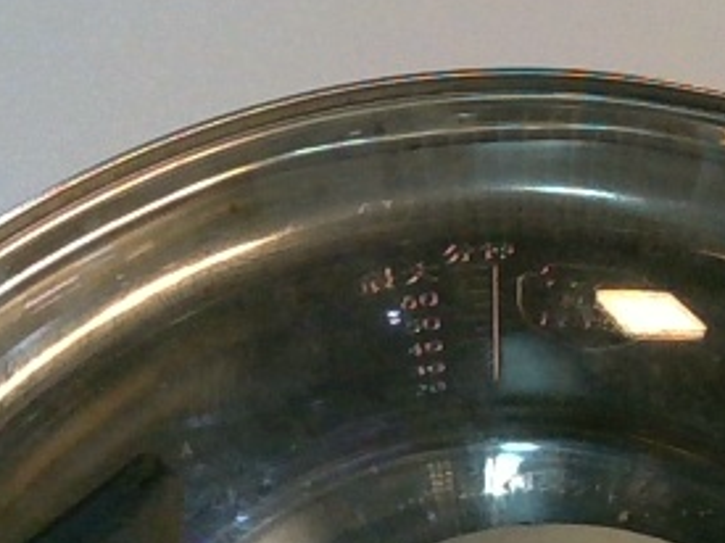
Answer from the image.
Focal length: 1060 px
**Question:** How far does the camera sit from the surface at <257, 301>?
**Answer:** 17.5 cm

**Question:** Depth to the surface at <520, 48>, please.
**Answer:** 37.6 cm

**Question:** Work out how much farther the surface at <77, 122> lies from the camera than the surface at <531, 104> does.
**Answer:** 20.1 cm

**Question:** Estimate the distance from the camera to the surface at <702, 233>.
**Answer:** 17.0 cm

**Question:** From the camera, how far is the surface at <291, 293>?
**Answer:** 17.6 cm

